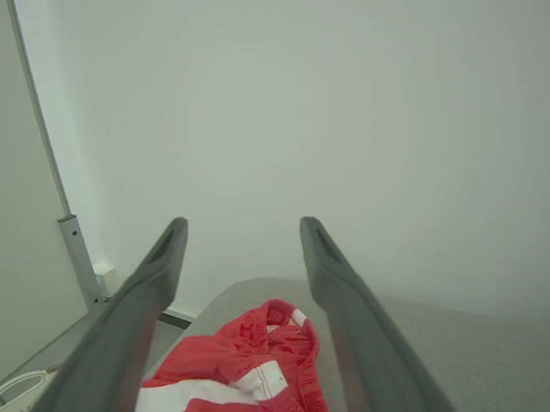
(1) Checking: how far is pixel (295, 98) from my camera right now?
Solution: approximately 50.9 centimeters
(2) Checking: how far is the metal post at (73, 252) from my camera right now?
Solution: approximately 67.6 centimeters
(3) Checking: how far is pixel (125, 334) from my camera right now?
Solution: approximately 6.0 centimeters
